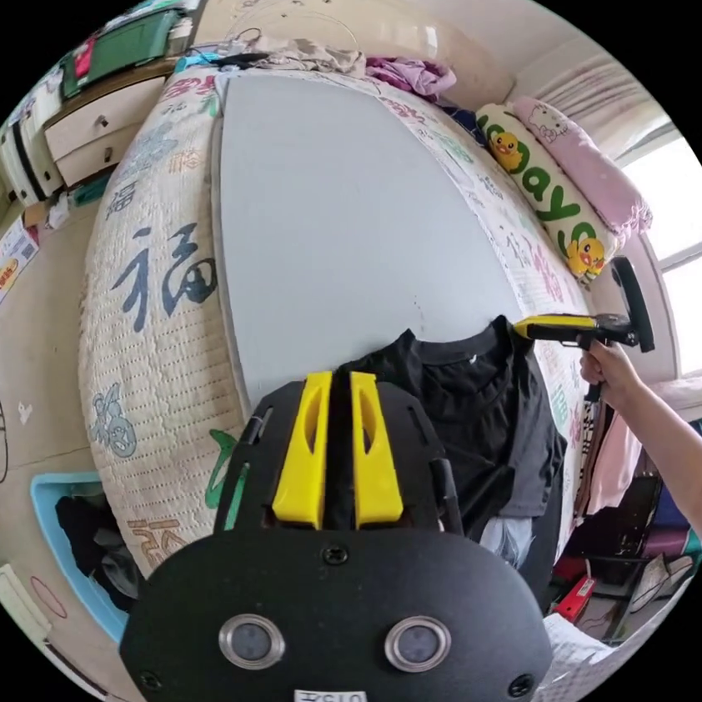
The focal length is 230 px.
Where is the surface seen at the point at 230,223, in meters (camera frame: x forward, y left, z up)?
(0.192, 0.115, 0.127)

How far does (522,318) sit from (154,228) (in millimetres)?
563

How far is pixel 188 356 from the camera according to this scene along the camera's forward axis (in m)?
0.171

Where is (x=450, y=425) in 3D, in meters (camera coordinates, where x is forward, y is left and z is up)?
(0.227, -0.106, -0.077)

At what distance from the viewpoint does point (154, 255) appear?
0.573 feet

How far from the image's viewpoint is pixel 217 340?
0.183 metres

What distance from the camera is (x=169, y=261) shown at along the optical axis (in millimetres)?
180

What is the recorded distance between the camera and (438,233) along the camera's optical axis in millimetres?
321

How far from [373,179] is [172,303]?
0.314 metres

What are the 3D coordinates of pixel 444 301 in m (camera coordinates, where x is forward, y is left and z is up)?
(0.279, -0.118, 0.063)

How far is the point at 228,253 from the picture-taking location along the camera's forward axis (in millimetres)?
184

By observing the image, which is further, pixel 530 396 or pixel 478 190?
pixel 478 190

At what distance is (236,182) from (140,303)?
167mm

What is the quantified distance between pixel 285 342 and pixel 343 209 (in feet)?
0.598

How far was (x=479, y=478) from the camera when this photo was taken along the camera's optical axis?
226 mm

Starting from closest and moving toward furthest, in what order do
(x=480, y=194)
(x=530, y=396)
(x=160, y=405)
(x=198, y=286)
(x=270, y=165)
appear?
1. (x=160, y=405)
2. (x=198, y=286)
3. (x=270, y=165)
4. (x=530, y=396)
5. (x=480, y=194)

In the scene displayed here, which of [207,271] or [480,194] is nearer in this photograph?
[207,271]

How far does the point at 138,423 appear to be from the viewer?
14.2 centimetres

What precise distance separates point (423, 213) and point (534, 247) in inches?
21.71

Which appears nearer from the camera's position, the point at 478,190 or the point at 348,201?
the point at 348,201

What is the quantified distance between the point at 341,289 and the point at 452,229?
259mm

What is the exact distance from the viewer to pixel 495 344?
0.962 ft

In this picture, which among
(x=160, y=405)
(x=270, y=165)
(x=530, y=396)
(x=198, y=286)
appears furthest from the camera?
(x=530, y=396)
